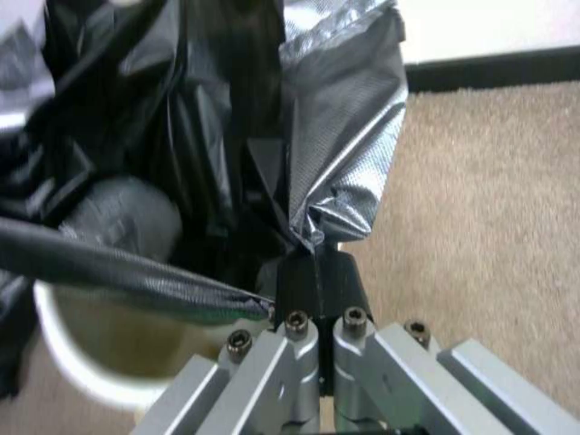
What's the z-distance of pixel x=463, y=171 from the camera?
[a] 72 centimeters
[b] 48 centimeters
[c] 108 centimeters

[b] 48 centimeters

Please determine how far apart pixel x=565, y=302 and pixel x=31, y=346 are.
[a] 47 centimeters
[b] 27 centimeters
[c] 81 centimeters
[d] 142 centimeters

[c] 81 centimeters

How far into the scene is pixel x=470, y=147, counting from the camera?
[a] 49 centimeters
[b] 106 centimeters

[a] 49 centimeters

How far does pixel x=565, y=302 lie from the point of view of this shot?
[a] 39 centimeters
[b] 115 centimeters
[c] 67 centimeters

[a] 39 centimeters

